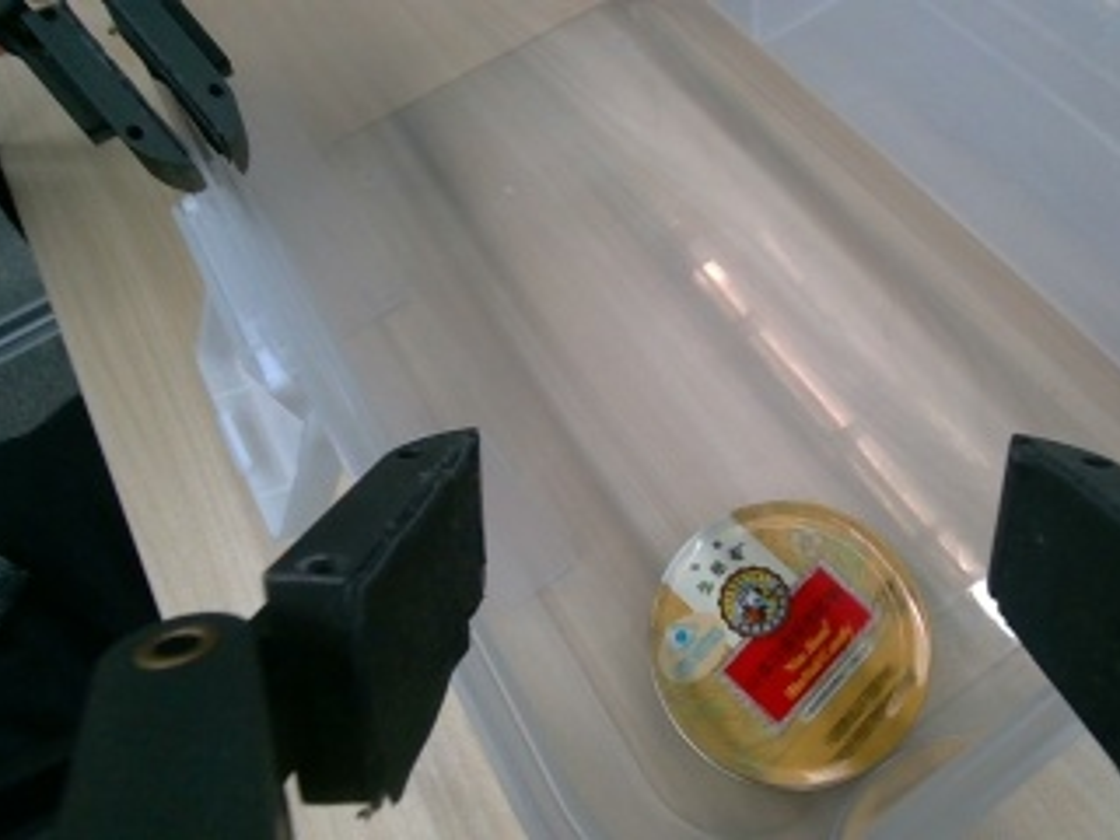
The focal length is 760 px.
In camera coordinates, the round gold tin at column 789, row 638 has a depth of 18.7 cm.
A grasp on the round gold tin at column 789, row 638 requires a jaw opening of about 6.7 cm.
